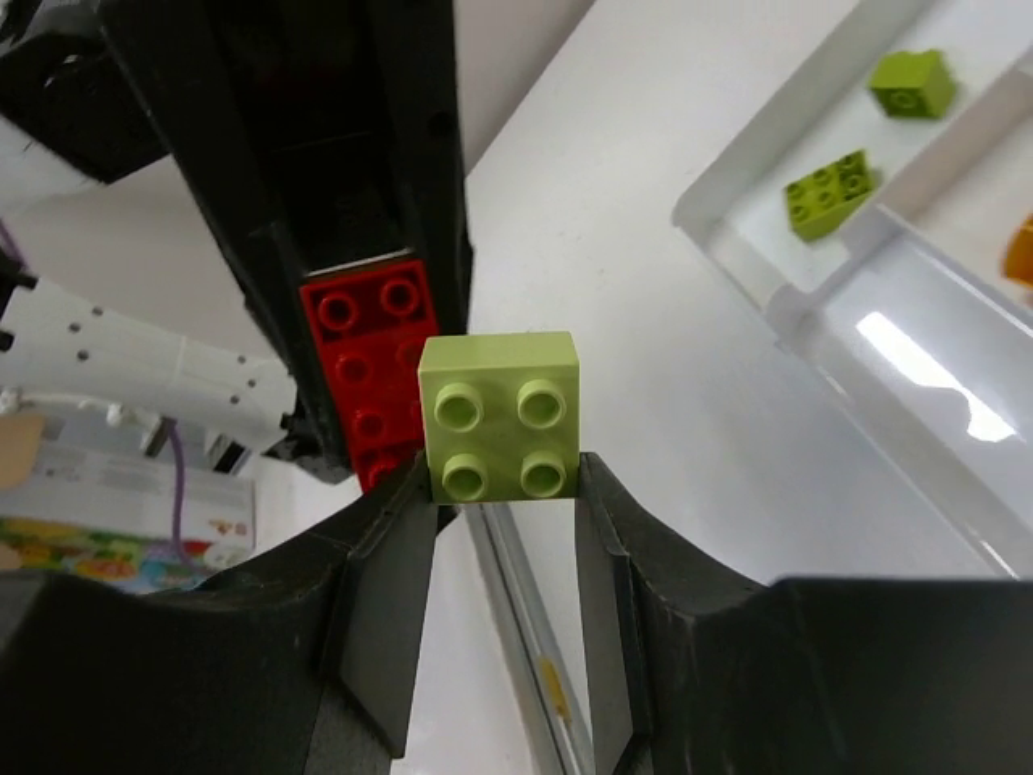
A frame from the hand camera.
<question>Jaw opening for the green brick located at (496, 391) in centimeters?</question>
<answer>approximately 3.1cm</answer>
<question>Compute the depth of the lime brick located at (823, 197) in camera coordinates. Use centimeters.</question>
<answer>approximately 35.6cm</answer>
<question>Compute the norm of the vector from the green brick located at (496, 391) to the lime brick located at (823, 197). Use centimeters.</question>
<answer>approximately 30.8cm</answer>
